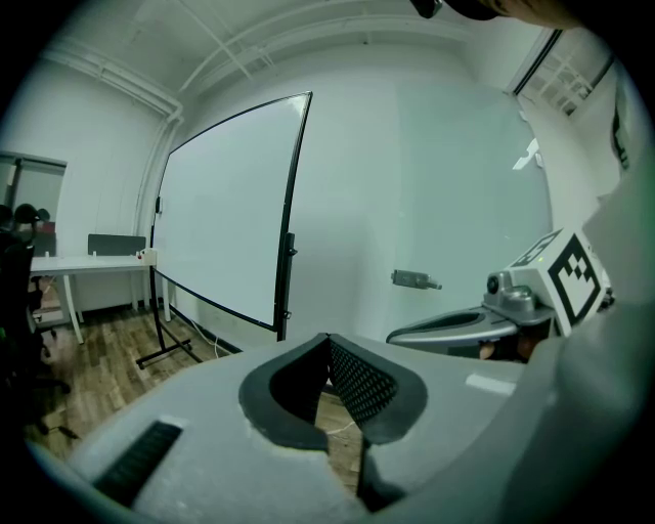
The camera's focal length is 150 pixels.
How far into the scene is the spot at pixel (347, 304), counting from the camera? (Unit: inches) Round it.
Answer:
35 in
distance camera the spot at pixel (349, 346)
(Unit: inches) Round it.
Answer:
3 in
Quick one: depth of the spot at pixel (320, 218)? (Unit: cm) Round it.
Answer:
93 cm
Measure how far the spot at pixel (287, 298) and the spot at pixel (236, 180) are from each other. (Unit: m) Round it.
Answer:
0.48 m
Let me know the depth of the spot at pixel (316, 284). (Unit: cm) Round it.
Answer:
95 cm
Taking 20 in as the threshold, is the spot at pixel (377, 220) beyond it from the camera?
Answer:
yes
